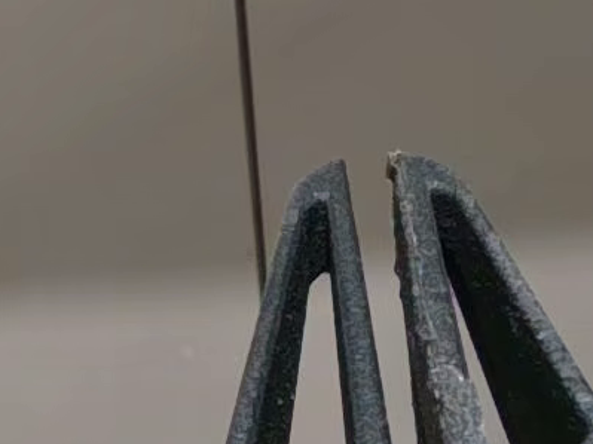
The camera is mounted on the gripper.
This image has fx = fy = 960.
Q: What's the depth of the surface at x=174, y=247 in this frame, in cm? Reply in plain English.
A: In camera coordinates, the surface at x=174, y=247 has a depth of 33.3 cm.
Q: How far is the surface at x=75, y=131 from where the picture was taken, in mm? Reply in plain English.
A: Relative to the camera, the surface at x=75, y=131 sits at a depth of 296 mm.
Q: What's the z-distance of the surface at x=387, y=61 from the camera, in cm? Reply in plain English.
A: Measured from the camera, the surface at x=387, y=61 is 29.4 cm away.
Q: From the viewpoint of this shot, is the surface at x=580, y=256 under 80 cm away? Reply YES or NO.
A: YES.
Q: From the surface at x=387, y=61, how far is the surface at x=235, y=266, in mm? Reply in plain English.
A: Between the surface at x=387, y=61 and the surface at x=235, y=266, the distance is 95 mm.
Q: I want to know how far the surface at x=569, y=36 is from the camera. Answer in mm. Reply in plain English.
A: Measured from the camera, the surface at x=569, y=36 is 296 mm away.
